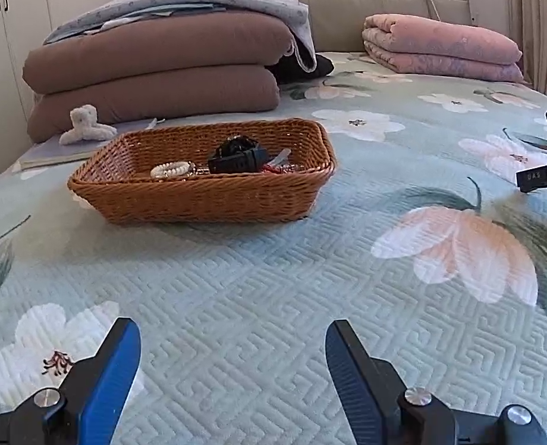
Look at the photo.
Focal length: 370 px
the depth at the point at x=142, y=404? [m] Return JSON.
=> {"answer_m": 0.207}
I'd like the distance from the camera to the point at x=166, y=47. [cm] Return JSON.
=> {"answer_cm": 70.3}
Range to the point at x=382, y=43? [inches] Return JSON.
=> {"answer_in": 52.0}
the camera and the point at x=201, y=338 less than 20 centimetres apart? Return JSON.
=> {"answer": false}
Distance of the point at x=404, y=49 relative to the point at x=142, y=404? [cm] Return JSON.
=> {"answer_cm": 139.1}
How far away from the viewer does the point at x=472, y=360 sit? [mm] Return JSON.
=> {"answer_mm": 223}
